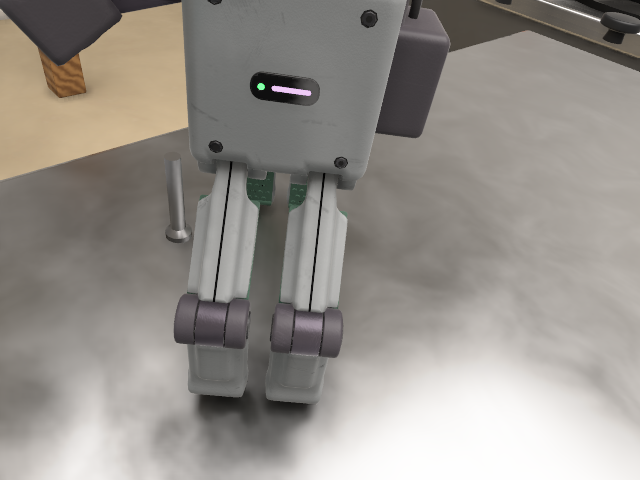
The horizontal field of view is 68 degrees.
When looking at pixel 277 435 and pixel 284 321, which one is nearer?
pixel 284 321

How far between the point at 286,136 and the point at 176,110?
2.09 m

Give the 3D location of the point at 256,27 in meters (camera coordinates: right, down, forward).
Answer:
(-0.016, -0.053, 0.118)

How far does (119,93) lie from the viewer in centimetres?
210.7

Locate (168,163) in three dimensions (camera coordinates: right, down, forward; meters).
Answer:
(-0.072, -0.036, 0.223)

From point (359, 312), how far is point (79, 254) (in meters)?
0.14

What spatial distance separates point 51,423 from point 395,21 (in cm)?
17.9

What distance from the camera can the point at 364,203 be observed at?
30.2 cm

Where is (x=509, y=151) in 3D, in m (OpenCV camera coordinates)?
(0.154, -0.072, 0.382)

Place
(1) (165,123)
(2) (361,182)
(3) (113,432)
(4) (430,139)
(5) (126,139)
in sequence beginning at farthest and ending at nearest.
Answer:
(1) (165,123) → (5) (126,139) → (4) (430,139) → (2) (361,182) → (3) (113,432)

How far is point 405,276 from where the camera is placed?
257 mm

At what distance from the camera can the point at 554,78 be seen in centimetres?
52.6

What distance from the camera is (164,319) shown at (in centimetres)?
21.5

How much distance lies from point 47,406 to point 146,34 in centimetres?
289.7

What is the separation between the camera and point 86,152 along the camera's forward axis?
1742 millimetres

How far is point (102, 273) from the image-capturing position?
0.23 metres

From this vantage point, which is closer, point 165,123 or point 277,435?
point 277,435

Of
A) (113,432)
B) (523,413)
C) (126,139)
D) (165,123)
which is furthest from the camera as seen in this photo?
(165,123)

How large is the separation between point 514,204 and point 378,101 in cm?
22.7

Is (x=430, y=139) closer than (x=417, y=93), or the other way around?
(x=417, y=93)

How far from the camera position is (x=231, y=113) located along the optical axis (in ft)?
0.44

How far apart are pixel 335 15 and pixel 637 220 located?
31.0 centimetres

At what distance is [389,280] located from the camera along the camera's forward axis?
0.831 ft
